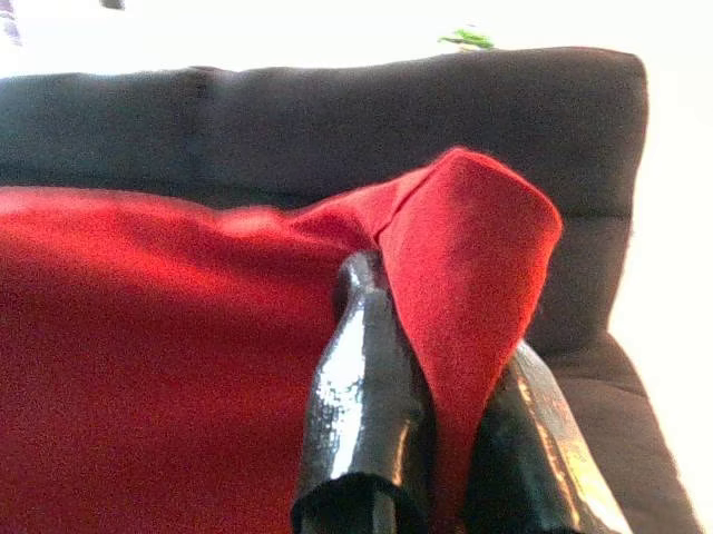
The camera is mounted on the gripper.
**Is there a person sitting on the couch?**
No, nobody is visible.

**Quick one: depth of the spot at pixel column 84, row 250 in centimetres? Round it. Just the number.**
10

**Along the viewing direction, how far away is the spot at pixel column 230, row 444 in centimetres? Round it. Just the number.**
9

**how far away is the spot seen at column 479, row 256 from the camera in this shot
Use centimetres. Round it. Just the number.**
6

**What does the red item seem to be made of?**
Soft, fuzzy fabric.

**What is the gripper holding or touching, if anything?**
It is holding a bunched-up part of a red cloth between its black fingers.

